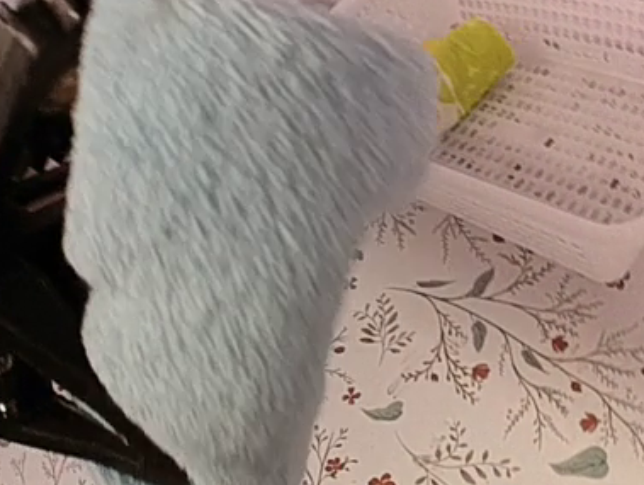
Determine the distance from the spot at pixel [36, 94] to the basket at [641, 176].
397 millimetres.

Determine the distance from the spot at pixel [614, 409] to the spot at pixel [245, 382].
278 millimetres.

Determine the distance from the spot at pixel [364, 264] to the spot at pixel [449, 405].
139 millimetres.

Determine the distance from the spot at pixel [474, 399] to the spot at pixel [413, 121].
288 millimetres.

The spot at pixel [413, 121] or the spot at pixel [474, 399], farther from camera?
The spot at pixel [474, 399].

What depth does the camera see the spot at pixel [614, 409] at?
297 millimetres.

